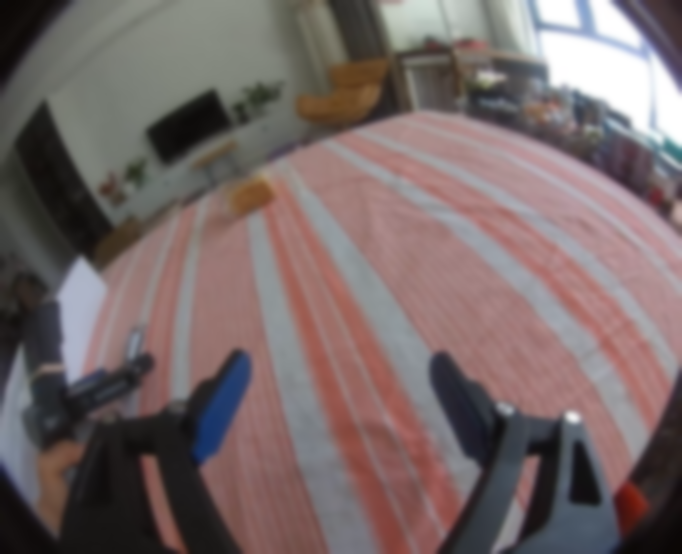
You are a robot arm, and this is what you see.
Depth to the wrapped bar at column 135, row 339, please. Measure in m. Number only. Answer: 0.244
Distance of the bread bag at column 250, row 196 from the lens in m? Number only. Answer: 0.361
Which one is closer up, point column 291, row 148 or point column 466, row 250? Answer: point column 466, row 250
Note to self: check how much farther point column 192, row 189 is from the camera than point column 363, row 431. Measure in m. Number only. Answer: 2.237
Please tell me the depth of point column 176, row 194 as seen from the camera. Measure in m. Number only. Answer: 2.331
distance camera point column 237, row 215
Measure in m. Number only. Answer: 0.361
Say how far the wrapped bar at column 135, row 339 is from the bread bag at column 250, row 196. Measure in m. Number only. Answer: 0.256
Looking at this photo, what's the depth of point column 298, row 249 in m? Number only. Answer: 0.280
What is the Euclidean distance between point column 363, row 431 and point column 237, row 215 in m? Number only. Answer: 0.333
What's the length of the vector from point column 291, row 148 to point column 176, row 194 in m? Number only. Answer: 1.334
